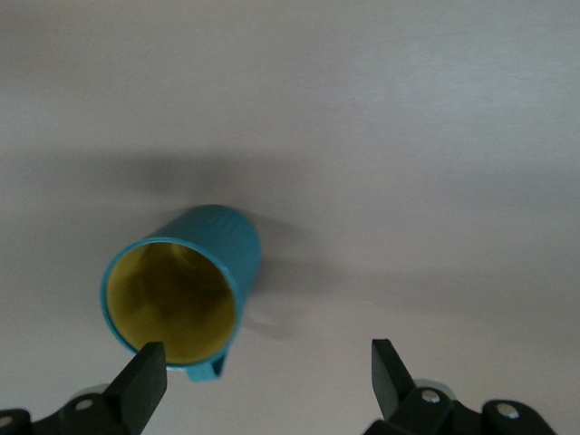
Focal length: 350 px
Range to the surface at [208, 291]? 28.3 cm
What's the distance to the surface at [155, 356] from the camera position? 13.8 cm
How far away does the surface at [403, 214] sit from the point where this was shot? 26.5 cm
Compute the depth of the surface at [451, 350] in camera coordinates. 29.0 cm
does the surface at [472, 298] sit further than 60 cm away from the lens nope
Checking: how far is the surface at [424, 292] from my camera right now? 27.9 cm
